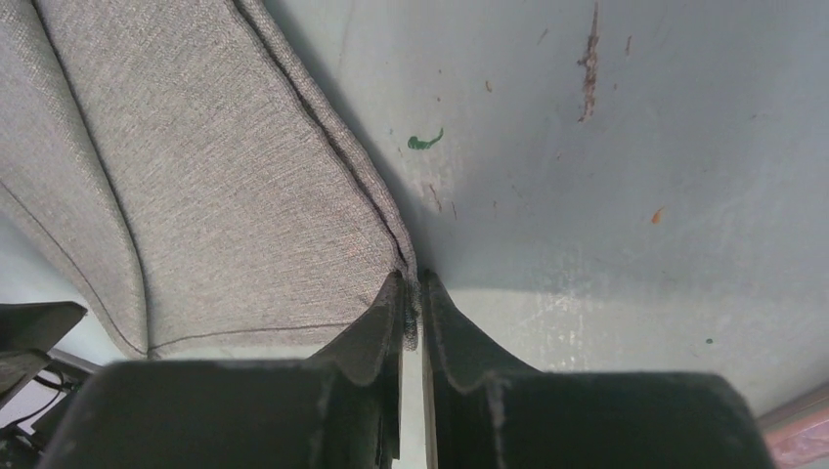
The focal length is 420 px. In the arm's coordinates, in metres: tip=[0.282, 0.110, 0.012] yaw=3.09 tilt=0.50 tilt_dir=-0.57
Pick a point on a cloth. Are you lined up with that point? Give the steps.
Cloth: pixel (263, 234)
Where the gripper would land: (419, 274)
Offset right in the image ~ -0.072 m
Offset up in the image ~ -0.006 m, ignoring height (the point only appears above the landing spot because of the viewpoint)
Image right, in the arm's axes = (cos(yaw), sin(yaw)) = (cos(3.09), sin(3.09)) = (-0.999, 0.052)
Image up, in the arm's axes = (-sin(yaw), cos(yaw)) = (-0.052, -0.999)
Move = offset right * image right + offset up * image up = -0.072 * (-0.999, 0.052) + (-0.006) * (-0.052, -0.999) = (0.072, 0.002) m
Goal = tip + move = (0.282, 0.110) + (0.072, 0.002) = (0.354, 0.112) m
Length of the move = sqrt(0.072**2 + 0.002**2) = 0.072 m
Lined up (within 0.02 m)? 0.072 >= 0.02, so no
